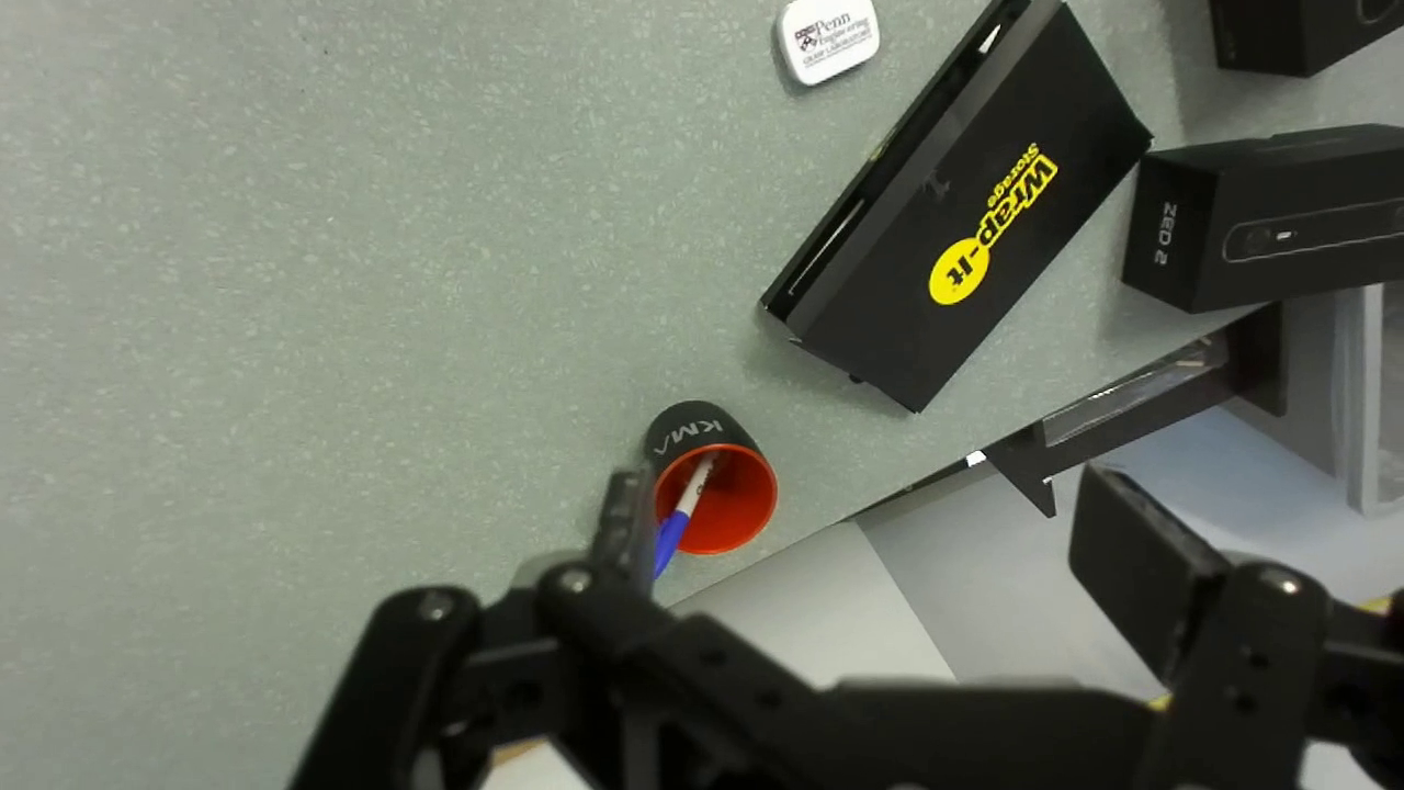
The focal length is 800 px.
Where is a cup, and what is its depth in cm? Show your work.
Pixel: (694, 429)
Edges: (661, 413), (746, 541)
Size in the image = √((746 - 661)² + (541 - 413)²) = 154 px
Physical size ≈ 11.0 cm
Depth = focal length × physical size / size in the image = 800 × 11.0 / 154 = 57.1 cm
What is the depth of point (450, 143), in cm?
49.4
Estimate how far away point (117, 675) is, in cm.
61.1
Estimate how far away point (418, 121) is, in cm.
48.5
